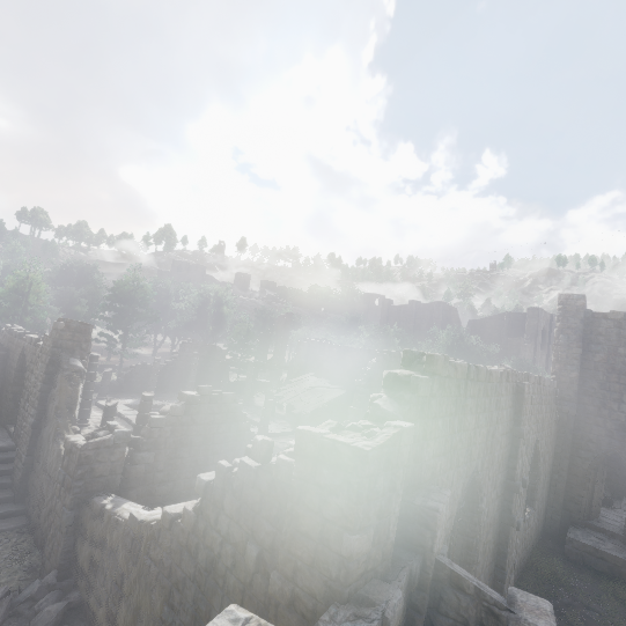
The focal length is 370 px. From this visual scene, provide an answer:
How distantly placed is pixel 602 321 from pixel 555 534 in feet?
38.1

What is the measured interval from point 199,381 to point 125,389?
6.79 metres

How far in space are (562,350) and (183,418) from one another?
19.8 meters

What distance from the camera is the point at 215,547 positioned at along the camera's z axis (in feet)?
23.7

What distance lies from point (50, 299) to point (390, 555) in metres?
53.5

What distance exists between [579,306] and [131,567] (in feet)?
75.2

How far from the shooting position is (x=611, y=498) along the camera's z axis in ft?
71.4

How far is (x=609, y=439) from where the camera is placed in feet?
60.1

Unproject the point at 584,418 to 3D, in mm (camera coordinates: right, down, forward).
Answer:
(14641, 5706, 19116)

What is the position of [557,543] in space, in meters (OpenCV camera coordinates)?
(12.38, 11.70, 17.99)

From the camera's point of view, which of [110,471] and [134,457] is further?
[134,457]

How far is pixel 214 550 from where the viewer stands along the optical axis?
7235mm

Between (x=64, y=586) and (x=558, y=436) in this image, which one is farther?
(x=558, y=436)

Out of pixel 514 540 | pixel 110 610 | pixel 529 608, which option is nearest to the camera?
pixel 529 608

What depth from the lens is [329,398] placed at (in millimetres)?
25271

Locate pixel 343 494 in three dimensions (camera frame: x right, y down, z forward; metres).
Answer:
(0.42, 2.52, 5.05)

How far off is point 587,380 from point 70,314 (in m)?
58.6

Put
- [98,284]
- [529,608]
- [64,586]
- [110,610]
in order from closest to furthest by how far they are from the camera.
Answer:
[529,608], [110,610], [64,586], [98,284]

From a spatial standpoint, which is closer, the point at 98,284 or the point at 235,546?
the point at 235,546

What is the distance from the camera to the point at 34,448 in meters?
15.2

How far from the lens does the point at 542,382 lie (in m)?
15.2

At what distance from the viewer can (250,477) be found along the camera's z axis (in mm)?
6807

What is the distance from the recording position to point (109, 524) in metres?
10.2
